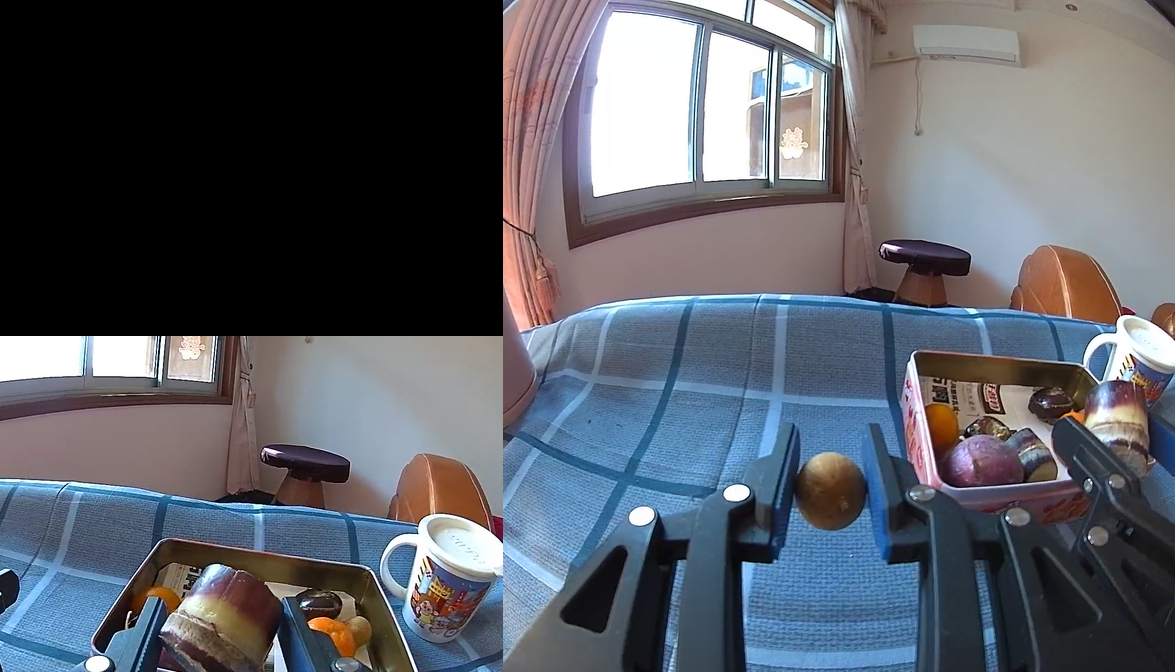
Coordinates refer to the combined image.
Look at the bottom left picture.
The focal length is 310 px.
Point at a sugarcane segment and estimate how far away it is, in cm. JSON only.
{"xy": [223, 631], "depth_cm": 9.0}
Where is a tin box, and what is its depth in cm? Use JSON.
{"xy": [392, 616], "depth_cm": 20.0}
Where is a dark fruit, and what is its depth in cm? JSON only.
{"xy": [319, 601], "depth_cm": 24.3}
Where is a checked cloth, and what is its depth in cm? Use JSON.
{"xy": [65, 525], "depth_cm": 32.1}
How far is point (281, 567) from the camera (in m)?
0.281
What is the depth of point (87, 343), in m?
1.189
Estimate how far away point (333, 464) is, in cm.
180.2
